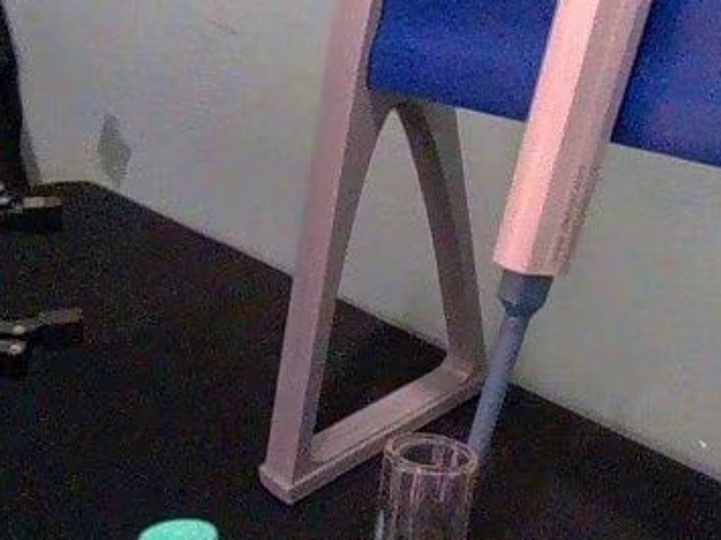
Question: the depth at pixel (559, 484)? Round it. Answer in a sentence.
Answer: The z-distance from the camera to pixel (559, 484) is 16 in.

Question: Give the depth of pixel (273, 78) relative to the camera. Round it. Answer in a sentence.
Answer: Seen from the camera, pixel (273, 78) lies at a depth of 24 in.

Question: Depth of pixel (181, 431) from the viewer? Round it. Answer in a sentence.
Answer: Pixel (181, 431) lies at roughly 18 in from the camera.

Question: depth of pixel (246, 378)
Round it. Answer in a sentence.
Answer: Pixel (246, 378) has a depth from the camera of 20 in.

